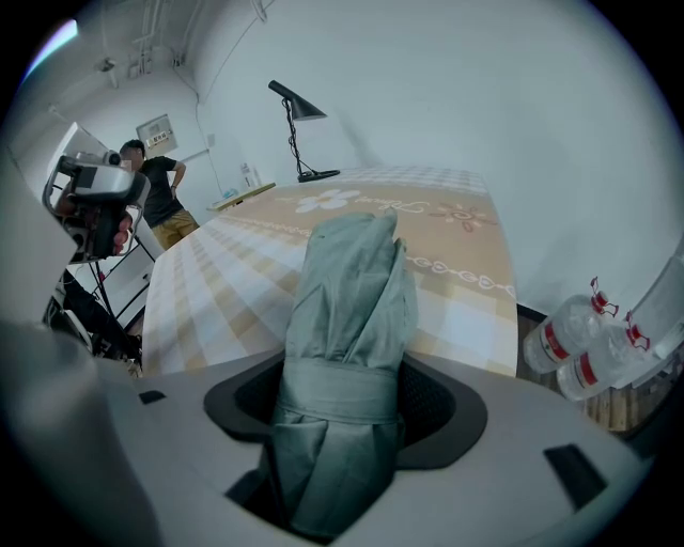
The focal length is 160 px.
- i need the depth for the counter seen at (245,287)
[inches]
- Around 7.9 in
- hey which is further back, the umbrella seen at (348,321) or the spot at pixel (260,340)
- The spot at pixel (260,340)
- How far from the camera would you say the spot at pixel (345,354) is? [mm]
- Around 65 mm
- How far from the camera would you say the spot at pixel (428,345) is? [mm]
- Around 106 mm
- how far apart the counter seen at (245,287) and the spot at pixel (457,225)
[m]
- Around 0.327 m
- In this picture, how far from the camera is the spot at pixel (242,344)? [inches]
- Around 5.4 in
